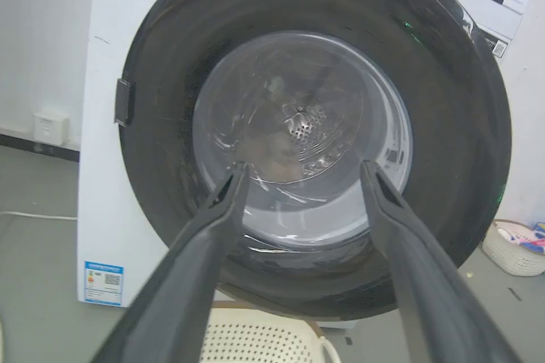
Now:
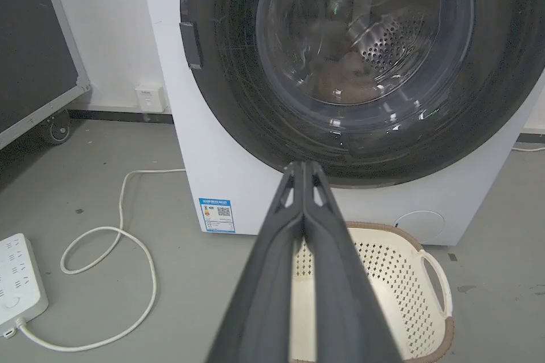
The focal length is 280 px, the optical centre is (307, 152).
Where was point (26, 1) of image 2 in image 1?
out of view
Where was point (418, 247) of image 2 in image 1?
[319, 334]
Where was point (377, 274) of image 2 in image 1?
[275, 360]
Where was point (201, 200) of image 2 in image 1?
[87, 264]
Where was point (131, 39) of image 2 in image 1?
[47, 61]
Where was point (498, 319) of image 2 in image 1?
out of view
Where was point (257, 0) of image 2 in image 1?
[204, 76]
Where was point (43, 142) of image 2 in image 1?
out of view
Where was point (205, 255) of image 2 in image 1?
[75, 332]
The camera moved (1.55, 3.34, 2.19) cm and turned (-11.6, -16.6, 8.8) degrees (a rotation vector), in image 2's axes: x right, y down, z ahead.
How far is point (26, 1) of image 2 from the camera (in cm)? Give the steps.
Same point in image 1: out of view, so can't triangulate
Estimated depth: about 76.7 cm
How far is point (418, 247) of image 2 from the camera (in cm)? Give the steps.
Same point in image 1: (319, 334)
Lens distortion: small
With the camera's turn undone = (319, 334) rotated by (11.6, 16.6, -8.8) degrees = (421, 261)
Disparity in y = 261 - 247 = 14 px
Pixels from centre = 261 - 152 = 109 px
Depth = (focal length * move down - pixels from centre * move ahead) / disparity = (280 * 3.34 - 109 * 2.19) / 14 = (935.2 - 238.71) / 14 = 696.49 / 14 = 49.7 cm
